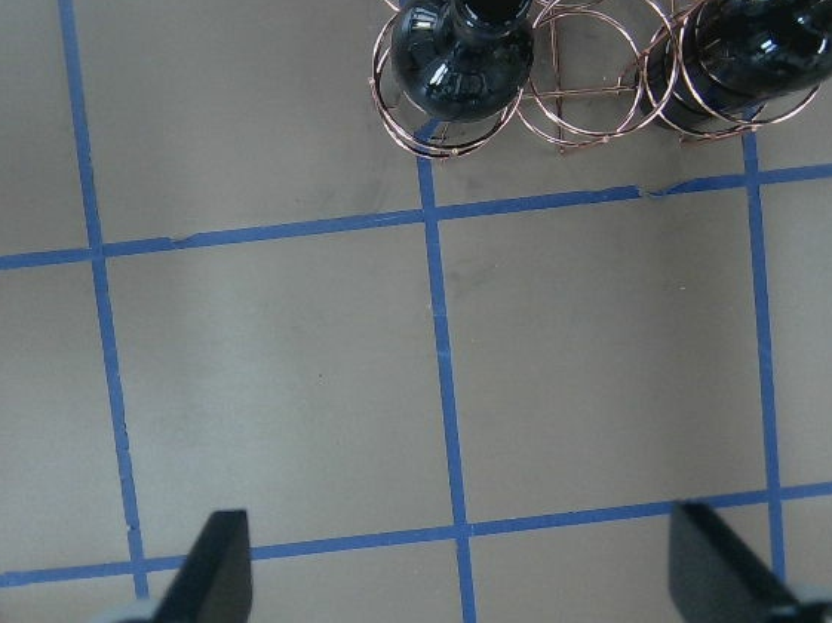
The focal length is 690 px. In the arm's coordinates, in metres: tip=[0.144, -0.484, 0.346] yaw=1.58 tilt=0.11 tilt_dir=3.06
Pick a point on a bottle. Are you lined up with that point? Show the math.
Bottle: pixel (457, 14)
Going straight down, the gripper lands at: (417, 343)
Error right in the image ≈ 0.010 m
Error up in the image ≈ 0.150 m
Image right, in the arm's axes = (cos(yaw), sin(yaw)) = (cos(1.58), sin(1.58)) = (-0.009, 1.000)
Image up, in the arm's axes = (-sin(yaw), cos(yaw)) = (-1.000, -0.009)
Move = error right · image right + error up · image up = 0.010 · (-0.009, 1.000) + 0.150 · (-1.000, -0.009) = (-0.150, 0.009) m
New position = tip + move = (0.144, -0.484) + (-0.150, 0.009) = (-0.006, -0.475) m
Length of the move = √((-0.150)² + 0.009²) = 0.150 m
Lined up (within 0.02 m)? 0.150 ≥ 0.02, so no
